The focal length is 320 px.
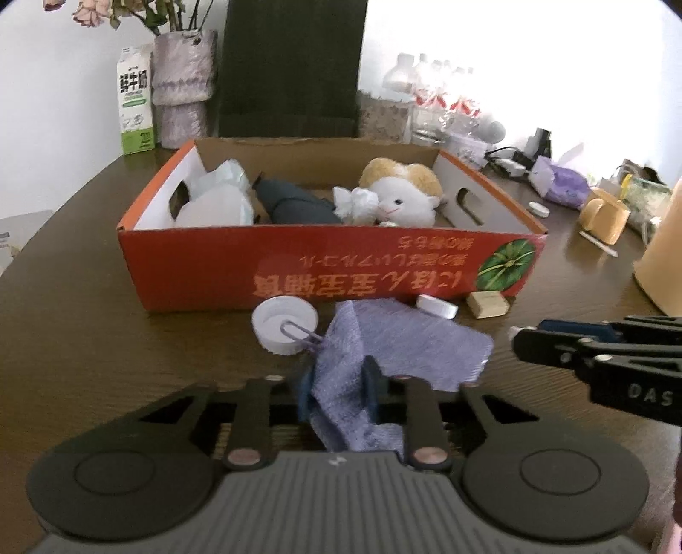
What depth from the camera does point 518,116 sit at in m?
0.67

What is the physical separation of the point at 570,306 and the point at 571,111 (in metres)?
0.80

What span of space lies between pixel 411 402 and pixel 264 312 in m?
0.14

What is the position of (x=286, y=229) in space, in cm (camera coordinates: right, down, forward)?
(-3.1, -3.2, 18.3)

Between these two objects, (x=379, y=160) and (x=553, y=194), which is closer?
(x=379, y=160)

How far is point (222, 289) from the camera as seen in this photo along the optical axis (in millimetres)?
206

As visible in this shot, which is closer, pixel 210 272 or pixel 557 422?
pixel 557 422

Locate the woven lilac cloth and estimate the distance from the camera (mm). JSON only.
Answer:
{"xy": [396, 345], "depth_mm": 191}

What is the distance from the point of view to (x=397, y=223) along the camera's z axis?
0.973 feet

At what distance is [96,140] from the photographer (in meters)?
0.56

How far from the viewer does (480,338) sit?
0.20 m

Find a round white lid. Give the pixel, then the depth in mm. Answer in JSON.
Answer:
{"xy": [283, 323], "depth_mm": 203}

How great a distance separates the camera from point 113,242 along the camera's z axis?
279mm

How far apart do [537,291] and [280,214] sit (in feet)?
0.88

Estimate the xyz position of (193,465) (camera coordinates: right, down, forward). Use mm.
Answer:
(-30, 37, 52)

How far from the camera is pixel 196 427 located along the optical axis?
69mm

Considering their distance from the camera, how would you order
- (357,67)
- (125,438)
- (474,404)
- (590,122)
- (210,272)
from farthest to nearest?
1. (590,122)
2. (357,67)
3. (210,272)
4. (474,404)
5. (125,438)

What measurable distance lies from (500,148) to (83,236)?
855mm

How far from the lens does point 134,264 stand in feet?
0.58
